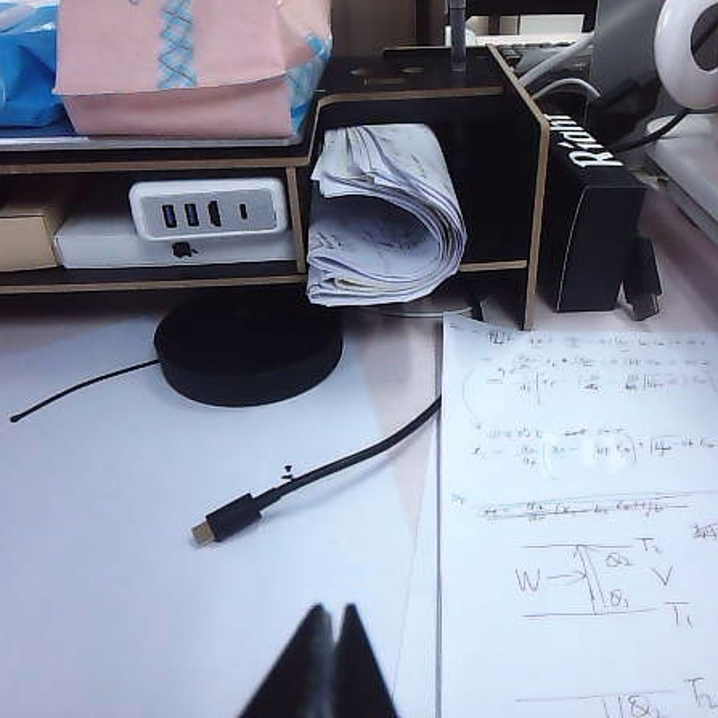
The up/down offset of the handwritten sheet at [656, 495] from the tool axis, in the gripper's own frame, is 139 mm down.
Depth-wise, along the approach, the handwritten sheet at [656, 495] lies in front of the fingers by 167 mm.
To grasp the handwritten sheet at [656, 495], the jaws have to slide right.
